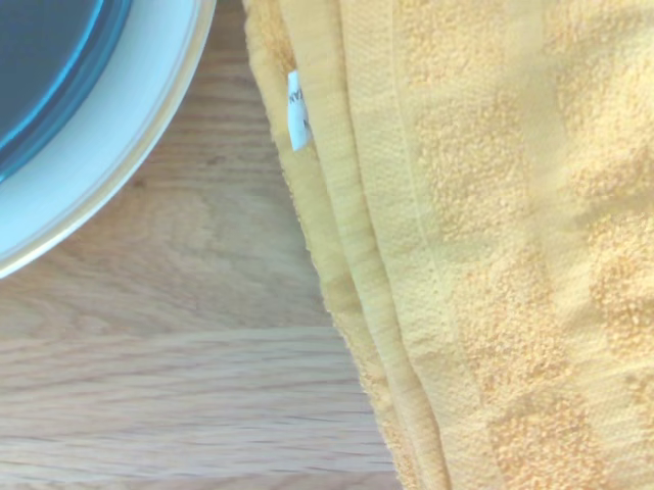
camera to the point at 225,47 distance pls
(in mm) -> ~228 millimetres
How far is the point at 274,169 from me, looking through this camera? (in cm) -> ~22.8 centimetres
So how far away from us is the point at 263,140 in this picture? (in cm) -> ~22.8 centimetres
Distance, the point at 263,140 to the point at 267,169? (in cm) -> ~1.1 centimetres
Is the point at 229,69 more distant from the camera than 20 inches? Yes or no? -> no
